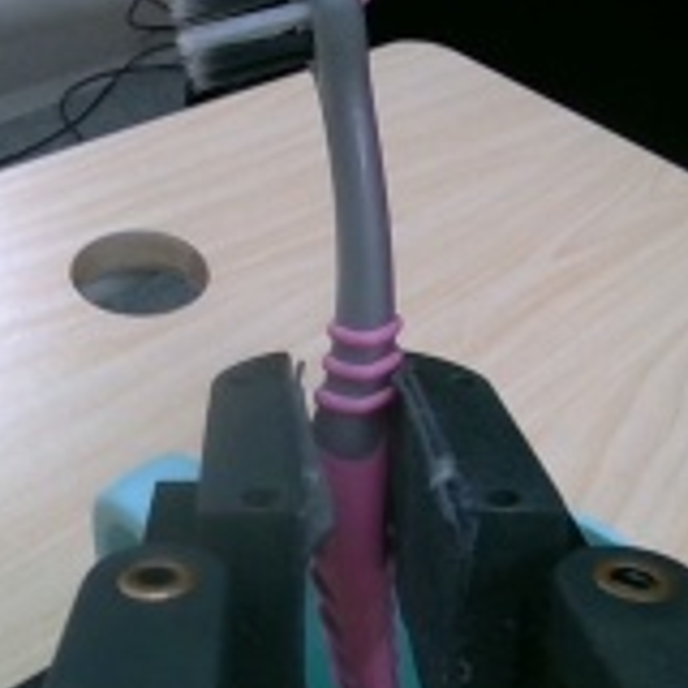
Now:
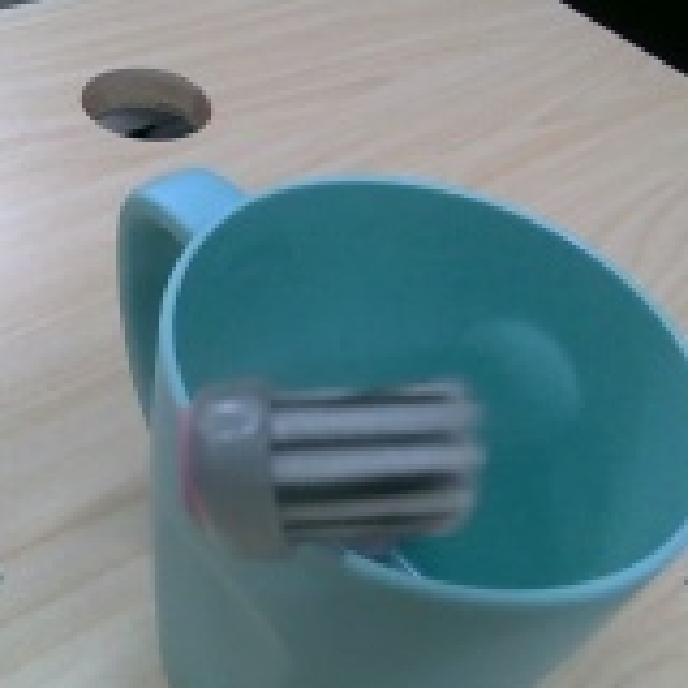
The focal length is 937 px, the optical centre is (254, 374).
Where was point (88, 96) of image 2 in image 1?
[78, 268]
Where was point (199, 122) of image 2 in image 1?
[199, 286]
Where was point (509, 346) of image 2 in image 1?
hidden
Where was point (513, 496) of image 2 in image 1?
out of view
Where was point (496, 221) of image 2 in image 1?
hidden
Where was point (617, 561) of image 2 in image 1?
out of view
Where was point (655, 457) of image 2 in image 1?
out of view
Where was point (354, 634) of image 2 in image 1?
out of view
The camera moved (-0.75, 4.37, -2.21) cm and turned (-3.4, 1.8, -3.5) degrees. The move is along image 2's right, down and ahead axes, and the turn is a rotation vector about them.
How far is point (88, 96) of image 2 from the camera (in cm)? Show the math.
Same point in image 1: (78, 268)
Lens distortion: small
With the camera's turn undone = (78, 268) rotated by (3.4, -1.8, 3.5) degrees = (54, 199)
Disparity in y = 199 - 96 = 103 px
Pixels from centre = 199 - 374 = -175 px
Depth = (focal length * move down - pixels from centre * move ahead) / disparity = (937 * 4.37 - (-175) * (-2.21)) / 103 = (4094.69 - 386.75) / 103 = 3707.94 / 103 = 36.0 cm
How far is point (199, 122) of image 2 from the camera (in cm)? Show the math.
Same point in image 1: (199, 286)
Lens distortion: small
With the camera's turn undone = (199, 286) rotated by (3.4, -1.8, 3.5) degrees = (176, 225)
Disparity in y = 225 - 122 = 103 px
Pixels from centre = 225 - 374 = -149 px
Depth = (focal length * move down - pixels from centre * move ahead) / disparity = (937 * 4.37 - (-149) * (-2.21)) / 103 = (4094.69 - 329.29) / 103 = 3765.4 / 103 = 36.6 cm
